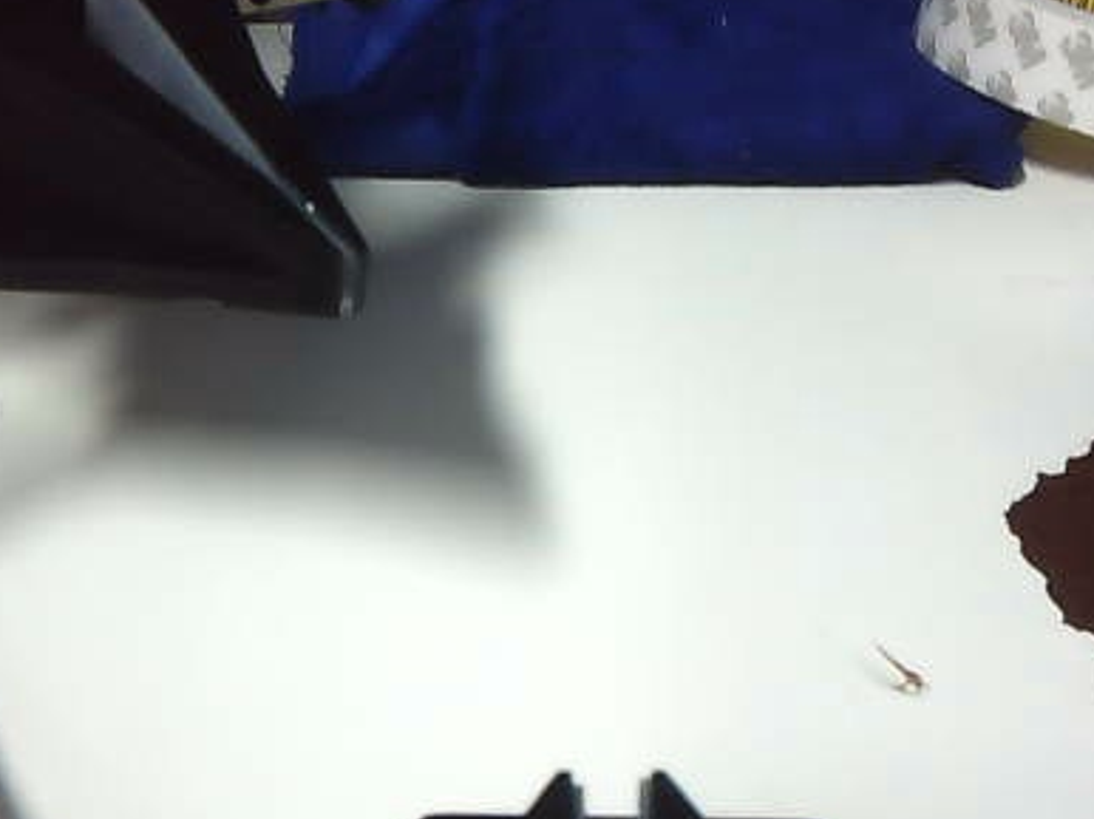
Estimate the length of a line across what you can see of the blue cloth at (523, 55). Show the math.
Actual size ~ 17.6 cm
Edges: (296, 54), (922, 57)
Size in the image = sqrt((922 - 296)**2 + (57 - 54)**2) = 626 px
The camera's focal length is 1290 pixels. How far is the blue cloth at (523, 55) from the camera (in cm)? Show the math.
Distance = focal length * actual size / size in the image = 1290 * 17.6 / 626 = 36.3 cm
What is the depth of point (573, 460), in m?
0.237
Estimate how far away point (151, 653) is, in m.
0.200
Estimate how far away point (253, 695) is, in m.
0.192
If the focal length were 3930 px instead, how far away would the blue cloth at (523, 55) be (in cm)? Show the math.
Distance = focal length * actual size / size in the image = 3930 * 17.6 / 626 = 110.5 cm
